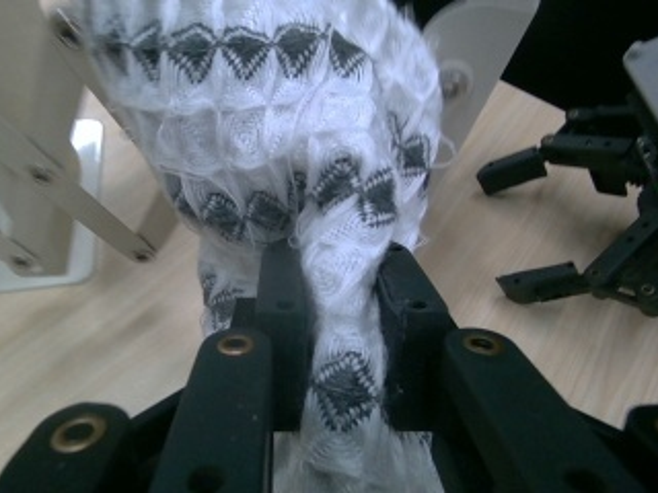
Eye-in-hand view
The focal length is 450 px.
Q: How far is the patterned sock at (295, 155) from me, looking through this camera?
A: That's 8.9 cm.
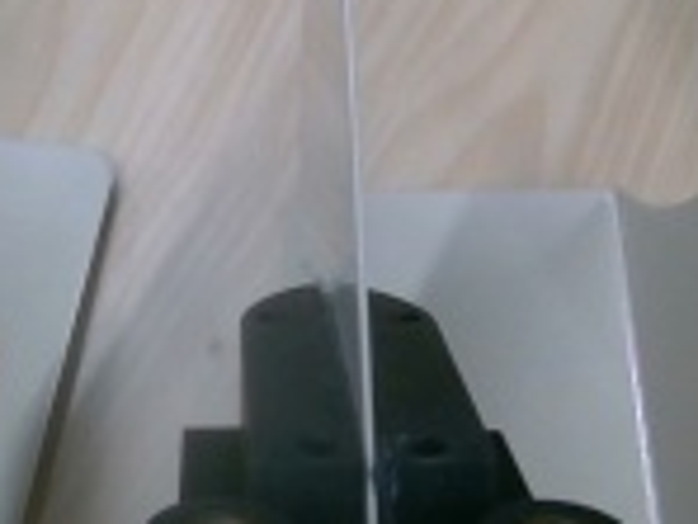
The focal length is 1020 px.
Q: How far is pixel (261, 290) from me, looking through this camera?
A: That's 26.2 cm.
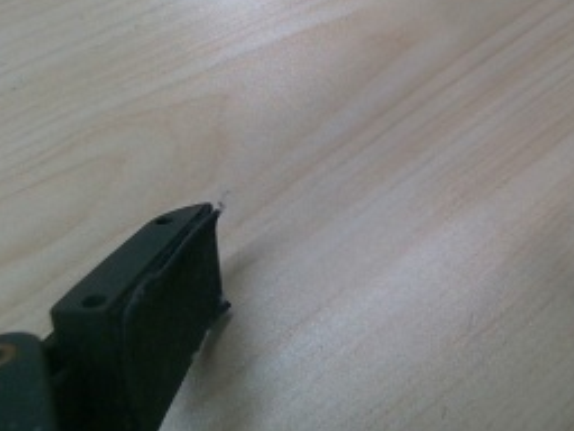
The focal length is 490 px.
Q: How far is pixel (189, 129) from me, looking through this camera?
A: That's 13.5 cm.
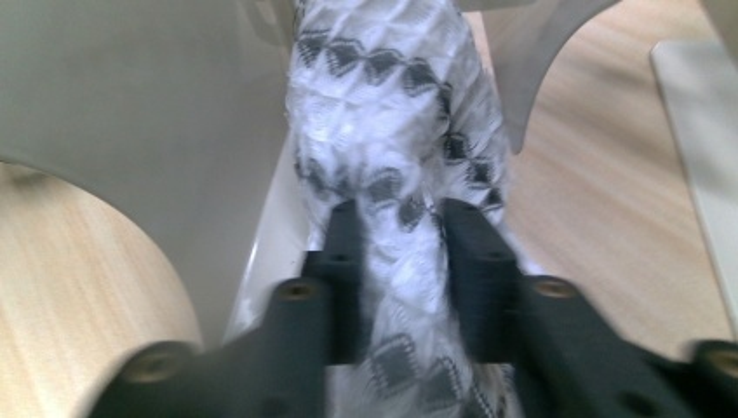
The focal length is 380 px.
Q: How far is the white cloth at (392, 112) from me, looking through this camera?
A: That's 9.2 cm.
